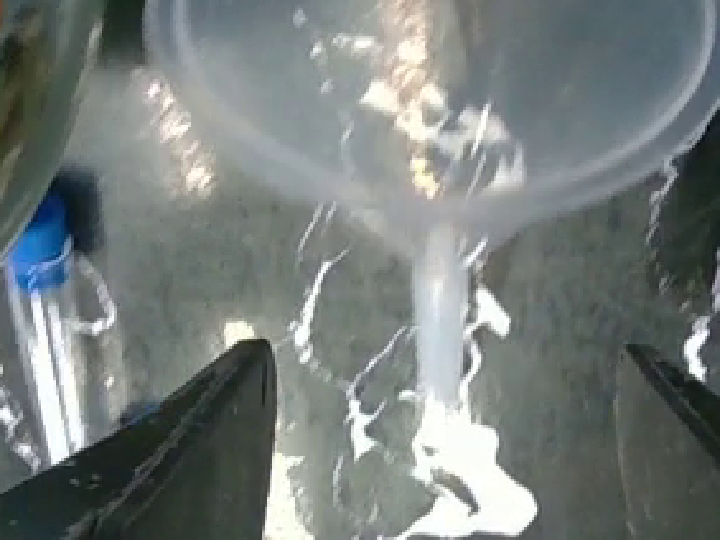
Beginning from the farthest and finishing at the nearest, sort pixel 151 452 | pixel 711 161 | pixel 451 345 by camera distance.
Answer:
pixel 451 345, pixel 711 161, pixel 151 452

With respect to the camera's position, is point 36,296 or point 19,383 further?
point 19,383

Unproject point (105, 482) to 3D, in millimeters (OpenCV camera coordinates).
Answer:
(-23, 19, 95)

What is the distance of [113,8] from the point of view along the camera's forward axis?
0.561 ft

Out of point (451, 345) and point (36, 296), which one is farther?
point (36, 296)

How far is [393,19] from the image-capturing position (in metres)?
0.149

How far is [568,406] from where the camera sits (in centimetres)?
18.1

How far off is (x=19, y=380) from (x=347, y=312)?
0.340ft

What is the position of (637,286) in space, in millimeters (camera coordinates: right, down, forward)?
(45, 3, 159)

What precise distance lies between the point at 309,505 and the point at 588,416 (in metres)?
0.080

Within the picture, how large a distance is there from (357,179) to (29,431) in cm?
13.9

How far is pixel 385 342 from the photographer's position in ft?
0.626

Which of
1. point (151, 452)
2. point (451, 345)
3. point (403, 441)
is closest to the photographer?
point (151, 452)

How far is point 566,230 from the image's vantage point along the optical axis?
158 millimetres

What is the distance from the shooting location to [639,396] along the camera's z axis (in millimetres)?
126

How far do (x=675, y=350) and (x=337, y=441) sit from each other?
0.081 metres

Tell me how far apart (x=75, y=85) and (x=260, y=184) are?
0.057 meters

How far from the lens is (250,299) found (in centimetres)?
20.0

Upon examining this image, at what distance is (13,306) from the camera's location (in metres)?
0.235

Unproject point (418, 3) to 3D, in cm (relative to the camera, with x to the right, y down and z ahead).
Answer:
(0.9, -3.9, 14.6)

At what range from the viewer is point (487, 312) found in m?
0.176
